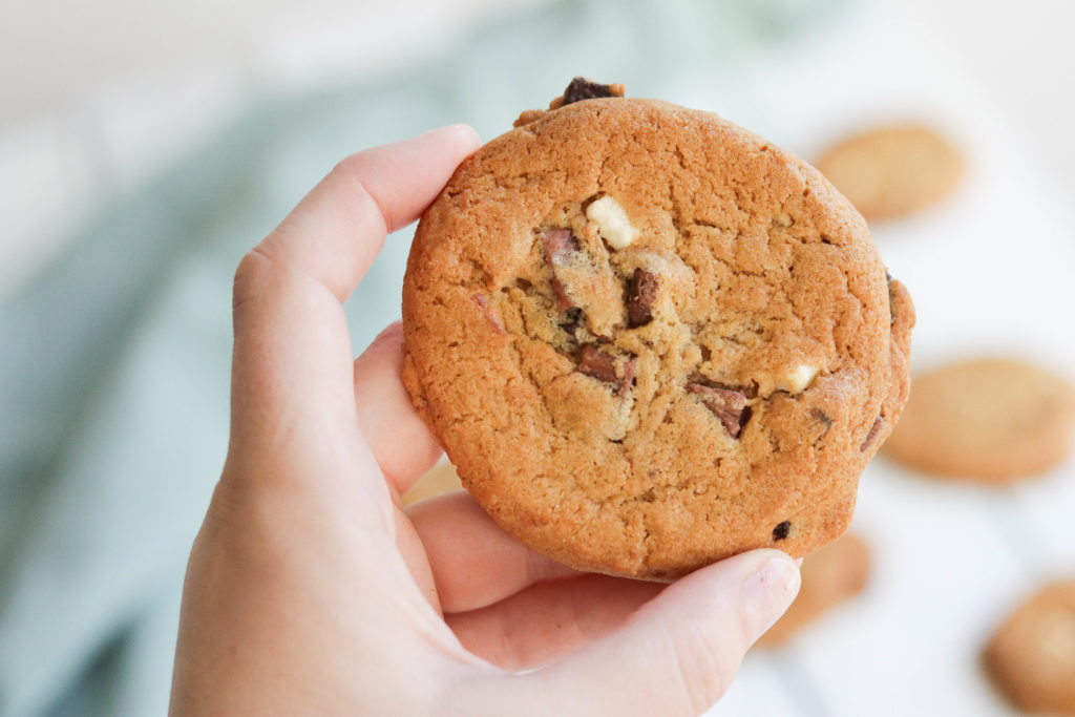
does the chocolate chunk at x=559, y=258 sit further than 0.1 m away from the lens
yes
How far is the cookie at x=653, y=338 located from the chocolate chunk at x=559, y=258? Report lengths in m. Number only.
0.021
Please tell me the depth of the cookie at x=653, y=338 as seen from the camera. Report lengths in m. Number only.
0.206
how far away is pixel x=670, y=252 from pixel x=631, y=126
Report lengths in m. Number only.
0.023
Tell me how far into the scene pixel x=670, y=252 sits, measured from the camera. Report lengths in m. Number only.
0.209
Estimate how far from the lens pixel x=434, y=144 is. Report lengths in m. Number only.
0.223
